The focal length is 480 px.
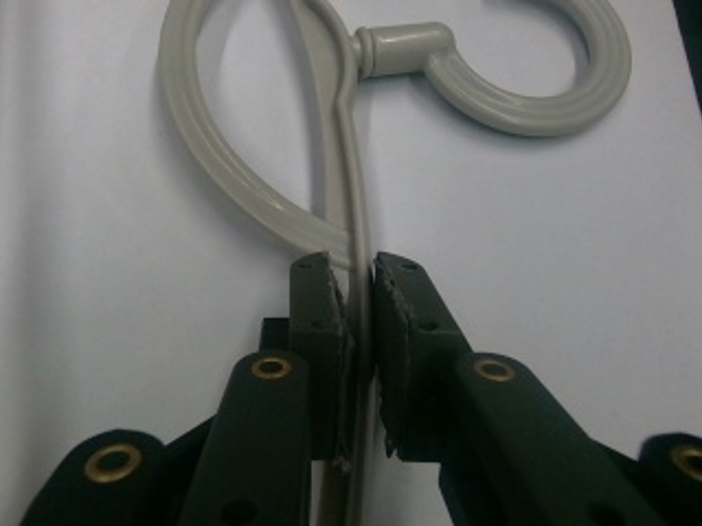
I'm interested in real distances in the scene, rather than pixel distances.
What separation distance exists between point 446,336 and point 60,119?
5.01 inches

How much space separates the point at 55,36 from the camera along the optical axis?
0.144 m

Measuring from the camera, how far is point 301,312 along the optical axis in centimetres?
8.0

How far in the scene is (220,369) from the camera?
4.26 inches

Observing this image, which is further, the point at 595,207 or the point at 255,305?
the point at 595,207

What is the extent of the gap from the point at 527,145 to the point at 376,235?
6.2 cm

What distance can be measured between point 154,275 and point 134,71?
69 mm

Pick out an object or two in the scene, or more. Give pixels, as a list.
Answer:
- grey plastic hanger [330,220]

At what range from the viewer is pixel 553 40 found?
16.0cm

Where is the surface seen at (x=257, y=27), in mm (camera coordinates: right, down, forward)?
(-29, -73, 145)

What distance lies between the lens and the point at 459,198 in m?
0.135

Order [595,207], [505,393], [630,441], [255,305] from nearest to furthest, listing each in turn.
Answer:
[505,393] < [255,305] < [630,441] < [595,207]

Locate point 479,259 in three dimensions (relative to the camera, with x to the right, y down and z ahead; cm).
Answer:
(3.4, -0.1, 12.9)

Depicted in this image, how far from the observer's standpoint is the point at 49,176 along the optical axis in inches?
4.96

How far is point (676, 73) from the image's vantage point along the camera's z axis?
158 mm

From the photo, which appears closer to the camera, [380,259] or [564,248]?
[380,259]

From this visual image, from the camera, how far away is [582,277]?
0.130 meters

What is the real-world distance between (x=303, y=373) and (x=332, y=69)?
9.2 centimetres
